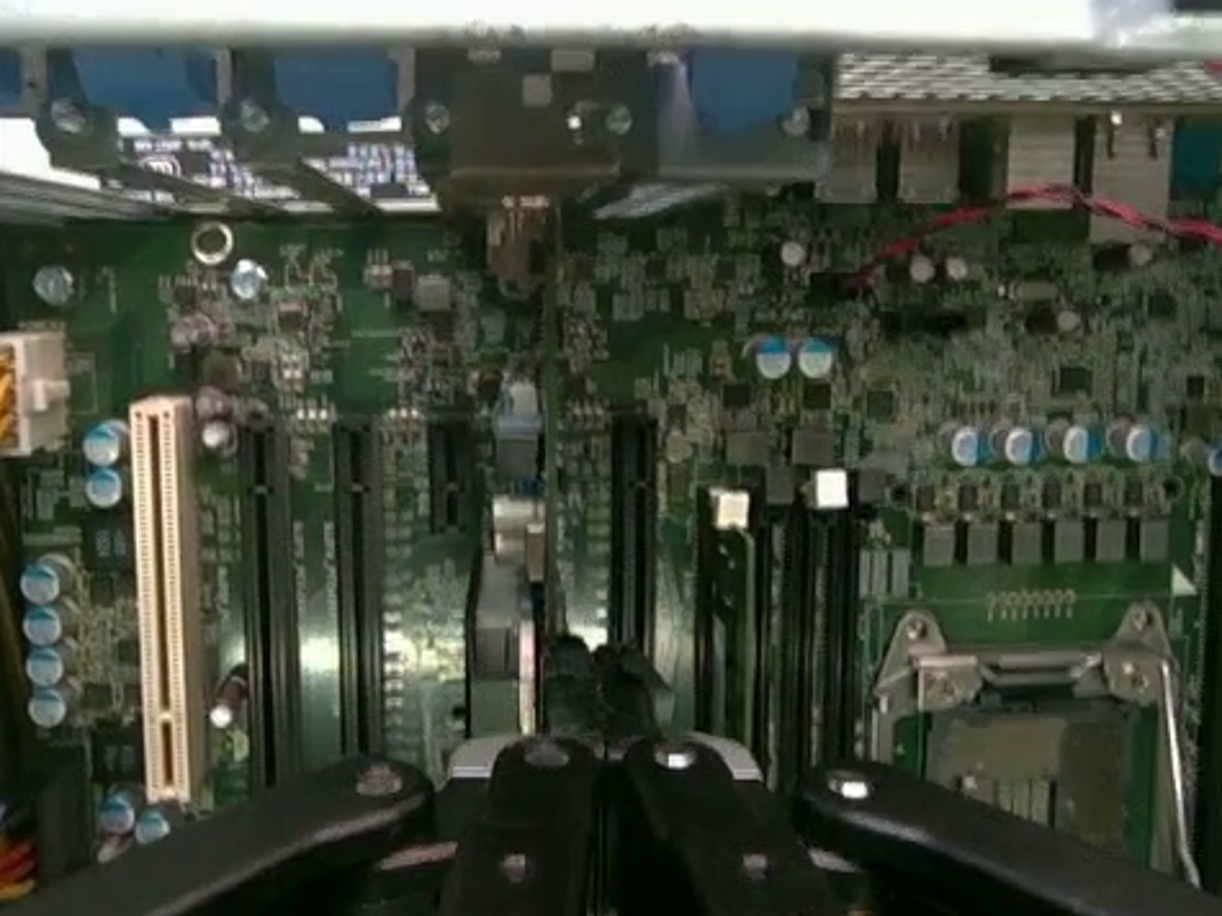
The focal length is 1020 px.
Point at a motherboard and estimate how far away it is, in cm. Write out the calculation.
Location: (873, 456)
Opposite edges: (23, 467), (1216, 500)
Size in the image = sqrt((1216 - 23)^2 + (500 - 467)^2) = 1193 px
True size ≈ 27.5 cm
Distance from the camera = focal length * true size / size in the image = 1020 * 27.5 / 1193 = 23.5 cm
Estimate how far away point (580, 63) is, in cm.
10.9
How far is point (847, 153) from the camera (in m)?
0.211
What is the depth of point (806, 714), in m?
0.234
